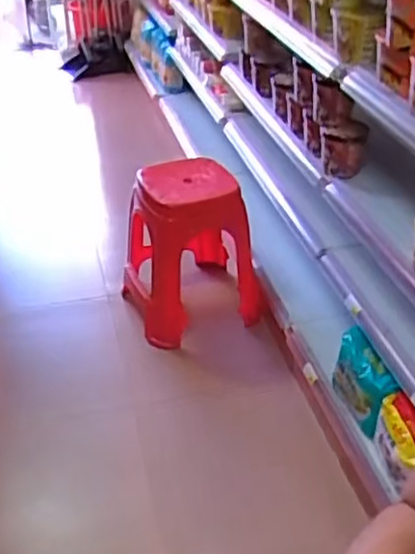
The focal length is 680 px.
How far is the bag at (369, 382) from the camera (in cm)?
148.4
